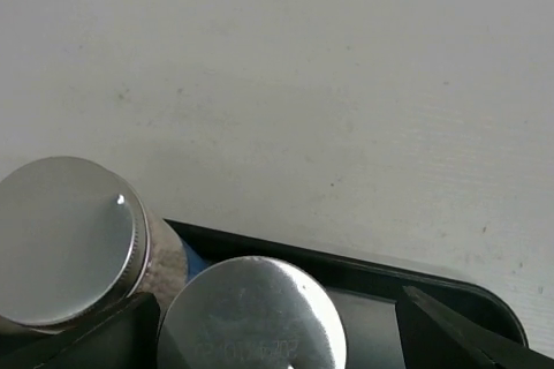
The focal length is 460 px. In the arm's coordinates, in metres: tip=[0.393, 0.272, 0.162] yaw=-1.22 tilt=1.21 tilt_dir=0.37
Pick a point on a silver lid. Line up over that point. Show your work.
Silver lid: pixel (255, 349)
Spot straight below the gripper: (276, 300)
Offset right in the image ≈ -0.004 m
Offset up in the image ≈ -0.019 m
Image right, in the arm's axes = (cos(yaw), sin(yaw)) = (cos(-1.22), sin(-1.22)) = (0.344, -0.939)
Image up, in the arm's axes = (-sin(yaw), cos(yaw)) = (0.939, 0.344)
Move = offset right · image right + offset up · image up = -0.004 · (0.344, -0.939) + (-0.019) · (0.939, 0.344) = (-0.019, -0.003) m
Goal = tip + move = (0.393, 0.272) + (-0.019, -0.003) = (0.374, 0.269) m
Distance to move = √((-0.019)² + (-0.003)²) = 0.019 m
Lined up to begin with (within 0.02 m)? 0.019 < 0.02, so yes
